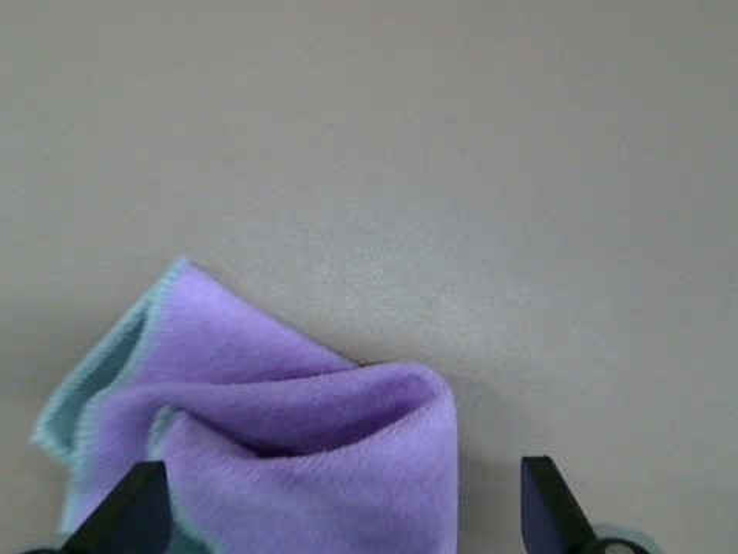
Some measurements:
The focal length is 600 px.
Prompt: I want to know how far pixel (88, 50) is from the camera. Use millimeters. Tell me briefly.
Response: Pixel (88, 50) is at a depth of 239 mm.

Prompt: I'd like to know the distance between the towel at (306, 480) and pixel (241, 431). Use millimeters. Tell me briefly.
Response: The Euclidean distance from the towel at (306, 480) to pixel (241, 431) measures 33 mm.

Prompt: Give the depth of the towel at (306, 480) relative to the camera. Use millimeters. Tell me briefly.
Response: From where the picture was taken, the towel at (306, 480) is about 205 mm away.

